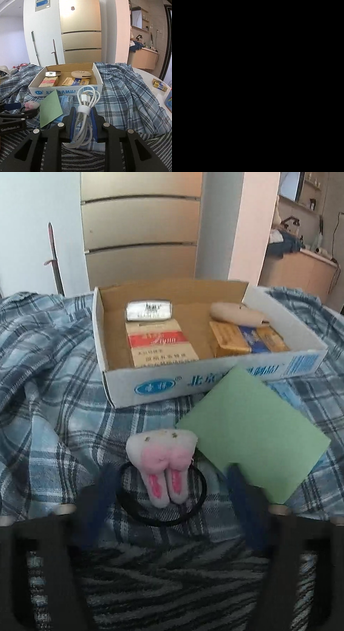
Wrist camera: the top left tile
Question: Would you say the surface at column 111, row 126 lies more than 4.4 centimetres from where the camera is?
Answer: yep

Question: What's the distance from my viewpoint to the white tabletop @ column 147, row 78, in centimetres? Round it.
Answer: The depth is 35 centimetres.

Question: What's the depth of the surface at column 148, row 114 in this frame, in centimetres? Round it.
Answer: I'd say 15 centimetres.

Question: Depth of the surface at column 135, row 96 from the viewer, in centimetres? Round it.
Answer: 21 centimetres.

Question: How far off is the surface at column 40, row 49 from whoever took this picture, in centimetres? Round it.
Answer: Its depth is about 138 centimetres.

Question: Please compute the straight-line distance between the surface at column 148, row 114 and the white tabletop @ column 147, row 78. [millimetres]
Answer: 287 millimetres

